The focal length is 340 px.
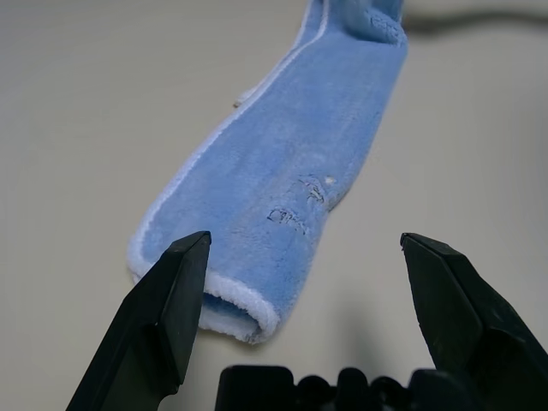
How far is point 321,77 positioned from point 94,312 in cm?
22.1

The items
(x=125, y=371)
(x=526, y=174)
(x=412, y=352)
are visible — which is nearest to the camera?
(x=125, y=371)

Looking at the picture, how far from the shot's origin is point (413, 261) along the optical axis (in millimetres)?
108

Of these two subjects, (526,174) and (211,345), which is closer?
(211,345)

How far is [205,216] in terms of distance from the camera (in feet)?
0.569

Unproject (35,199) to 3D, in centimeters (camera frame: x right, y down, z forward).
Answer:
(-15.5, -0.5, 21.7)

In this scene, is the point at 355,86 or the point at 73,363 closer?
the point at 73,363

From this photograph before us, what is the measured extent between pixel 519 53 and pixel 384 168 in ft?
0.703

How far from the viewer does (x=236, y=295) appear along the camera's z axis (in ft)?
0.463

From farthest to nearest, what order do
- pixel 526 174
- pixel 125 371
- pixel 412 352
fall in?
1. pixel 526 174
2. pixel 412 352
3. pixel 125 371

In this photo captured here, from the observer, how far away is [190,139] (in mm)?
245

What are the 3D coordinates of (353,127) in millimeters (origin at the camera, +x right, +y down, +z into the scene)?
(53, -54, 228)

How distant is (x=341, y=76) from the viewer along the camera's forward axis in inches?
10.42

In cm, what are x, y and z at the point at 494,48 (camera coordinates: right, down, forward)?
(20.8, -15.0, 31.6)

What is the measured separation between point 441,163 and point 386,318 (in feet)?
0.384

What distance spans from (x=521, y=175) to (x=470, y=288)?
165 millimetres

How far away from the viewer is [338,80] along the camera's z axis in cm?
26.1

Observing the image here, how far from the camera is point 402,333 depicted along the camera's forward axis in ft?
0.482

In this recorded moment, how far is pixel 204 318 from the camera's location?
150mm

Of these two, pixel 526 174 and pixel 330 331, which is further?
pixel 526 174

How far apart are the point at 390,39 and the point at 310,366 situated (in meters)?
0.282

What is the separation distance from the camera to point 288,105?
0.239 m

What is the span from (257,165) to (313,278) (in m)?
0.074
